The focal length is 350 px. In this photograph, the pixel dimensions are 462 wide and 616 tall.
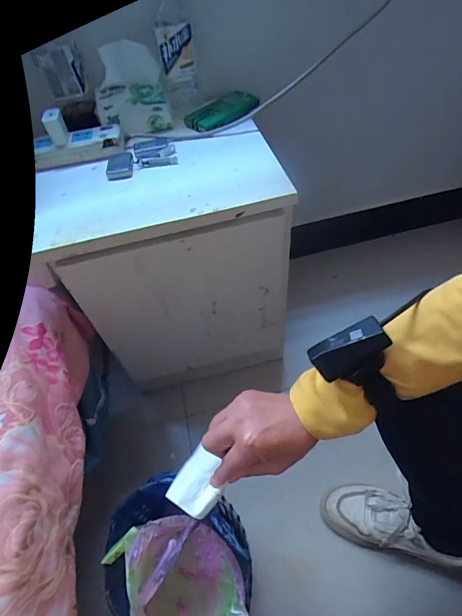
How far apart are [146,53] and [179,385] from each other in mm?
683

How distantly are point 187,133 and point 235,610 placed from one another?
2.207ft

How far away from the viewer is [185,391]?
0.877 metres

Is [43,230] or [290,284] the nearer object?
[43,230]

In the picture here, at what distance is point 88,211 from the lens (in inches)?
19.95

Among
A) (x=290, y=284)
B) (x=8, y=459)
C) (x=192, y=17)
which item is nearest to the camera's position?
(x=8, y=459)

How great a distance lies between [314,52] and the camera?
0.550 metres

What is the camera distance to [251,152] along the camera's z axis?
563 mm

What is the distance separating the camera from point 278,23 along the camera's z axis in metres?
0.451

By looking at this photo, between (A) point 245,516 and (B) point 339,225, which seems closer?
(A) point 245,516

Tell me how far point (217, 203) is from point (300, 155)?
0.367m

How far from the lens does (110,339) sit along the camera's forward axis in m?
0.640

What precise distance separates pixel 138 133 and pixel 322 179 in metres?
0.455

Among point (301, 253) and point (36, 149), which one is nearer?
point (36, 149)

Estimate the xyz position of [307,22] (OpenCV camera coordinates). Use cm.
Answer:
(9.7, -36.3, 44.5)

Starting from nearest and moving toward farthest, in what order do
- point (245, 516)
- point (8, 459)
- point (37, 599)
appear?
1. point (37, 599)
2. point (8, 459)
3. point (245, 516)

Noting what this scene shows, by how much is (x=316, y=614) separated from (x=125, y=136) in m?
0.878

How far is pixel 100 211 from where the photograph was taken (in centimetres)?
50.3

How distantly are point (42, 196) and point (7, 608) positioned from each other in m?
0.493

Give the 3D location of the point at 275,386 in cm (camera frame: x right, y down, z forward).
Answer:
(11.5, 20.3, 90.7)

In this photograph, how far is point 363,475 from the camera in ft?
2.249

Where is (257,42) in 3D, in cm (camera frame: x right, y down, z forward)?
(3.9, -39.3, 52.0)

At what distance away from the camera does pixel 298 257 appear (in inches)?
43.70
